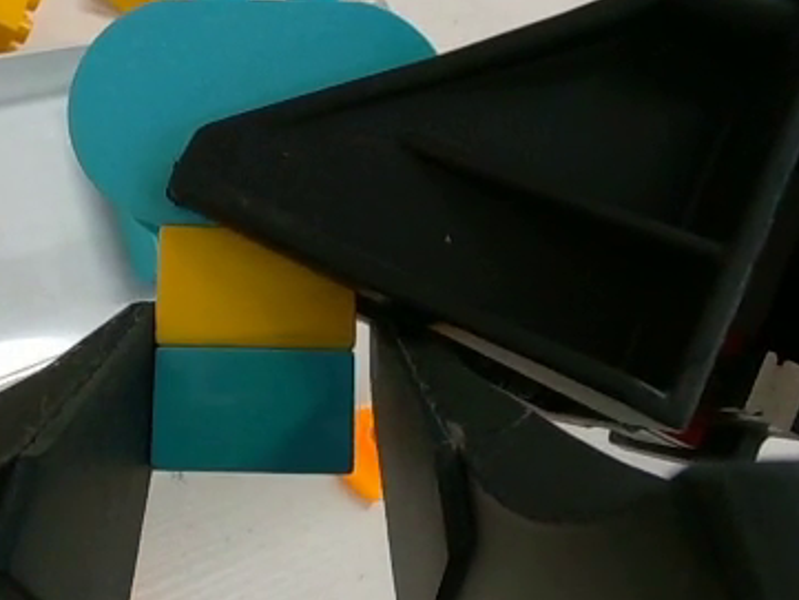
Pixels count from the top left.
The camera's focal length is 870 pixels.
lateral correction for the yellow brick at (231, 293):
Left by 0.007 m.
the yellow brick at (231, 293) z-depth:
0.138 m.
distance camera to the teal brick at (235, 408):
0.136 m.
